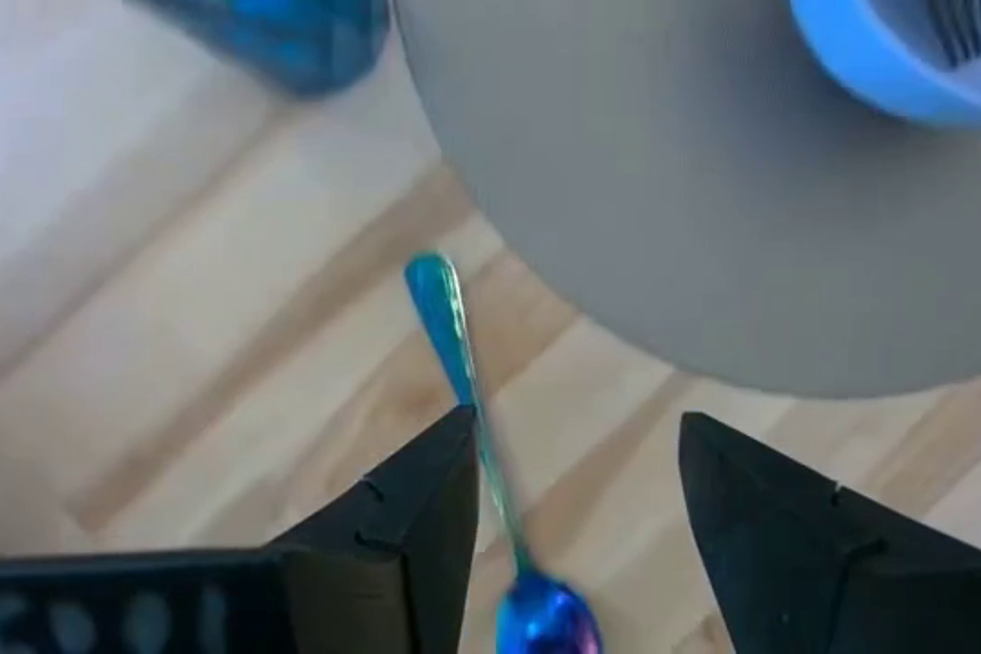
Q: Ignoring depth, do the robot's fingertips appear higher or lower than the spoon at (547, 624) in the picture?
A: higher
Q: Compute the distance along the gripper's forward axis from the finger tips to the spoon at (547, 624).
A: ~8.8 centimetres
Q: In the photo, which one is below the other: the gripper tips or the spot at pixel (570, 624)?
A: the spot at pixel (570, 624)
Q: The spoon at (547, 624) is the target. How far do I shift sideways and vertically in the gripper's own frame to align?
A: left by 0.5 centimetres and down by 13.9 centimetres
